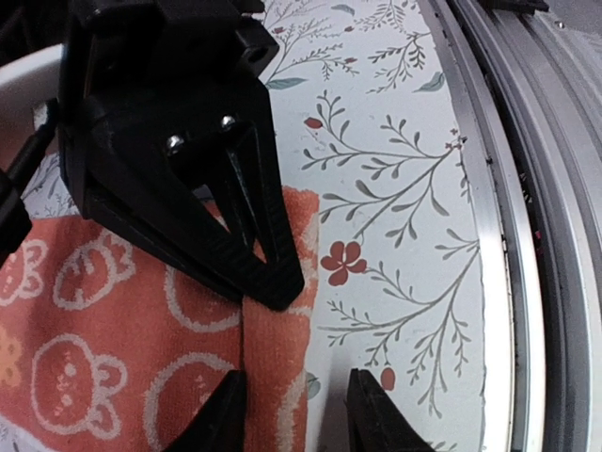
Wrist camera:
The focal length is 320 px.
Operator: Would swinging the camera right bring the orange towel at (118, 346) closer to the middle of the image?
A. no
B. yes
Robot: A. no
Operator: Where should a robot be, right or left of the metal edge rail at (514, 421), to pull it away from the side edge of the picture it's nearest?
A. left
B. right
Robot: A. left
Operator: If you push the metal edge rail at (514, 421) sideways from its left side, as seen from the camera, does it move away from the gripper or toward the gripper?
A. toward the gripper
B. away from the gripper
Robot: B. away from the gripper
